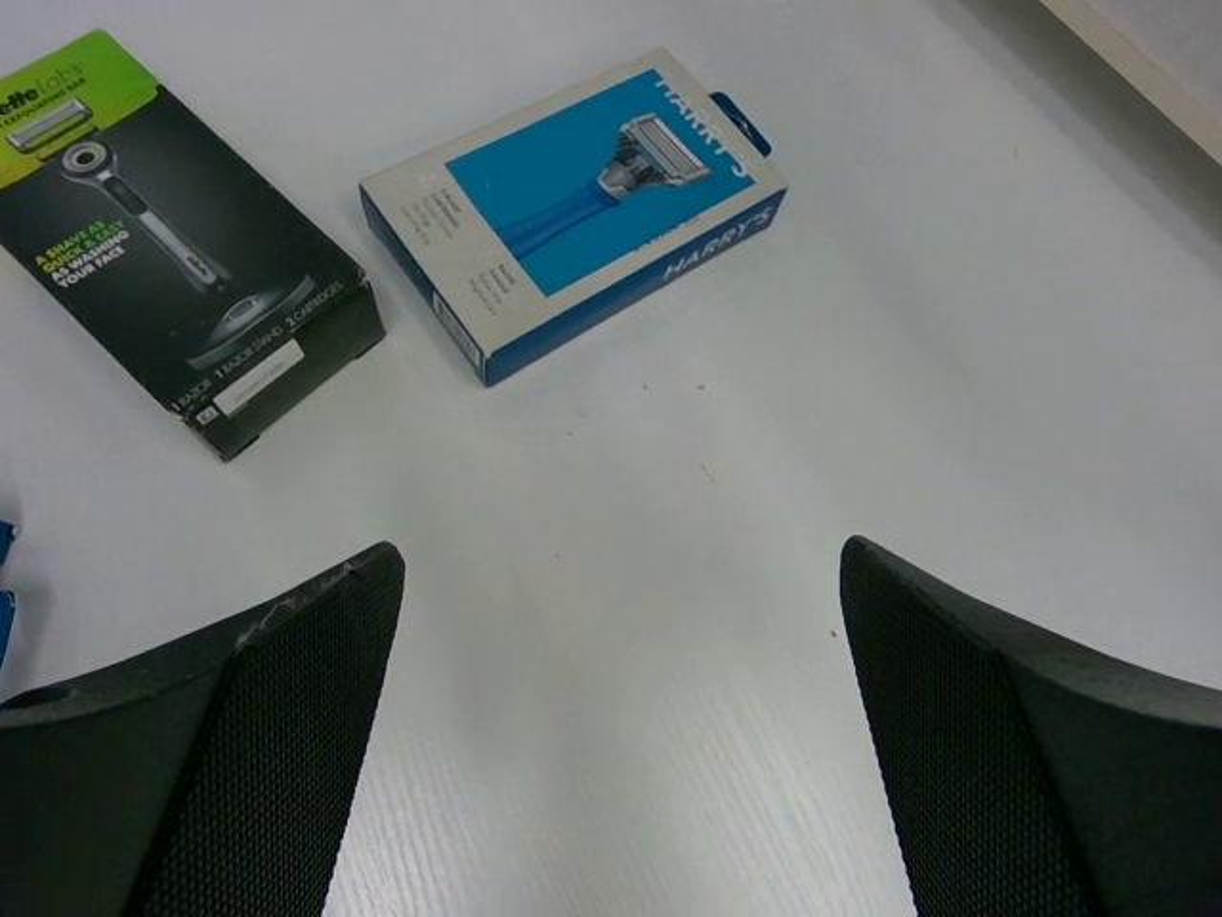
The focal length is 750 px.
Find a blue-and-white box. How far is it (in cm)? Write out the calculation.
Location: (537, 224)
Edges: (525, 110), (635, 300)
Size in pixels = sqrt((635 - 525)**2 + (300 - 110)**2) = 220 px
Actual size ~ 11.4 cm
Distance = focal length * actual size / size in pixels = 750 * 11.4 / 220 = 38.9 cm
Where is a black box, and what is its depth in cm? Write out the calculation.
Location: (201, 277)
Edges: (80, 320), (241, 159)
Size in pixels = sqrt((241 - 80)**2 + (320 - 159)**2) = 228 px
Actual size ~ 9.6 cm
Distance = focal length * actual size / size in pixels = 750 * 9.6 / 228 = 31.6 cm
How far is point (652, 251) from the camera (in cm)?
36.6
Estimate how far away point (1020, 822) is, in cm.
8.1
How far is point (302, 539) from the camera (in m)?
0.330
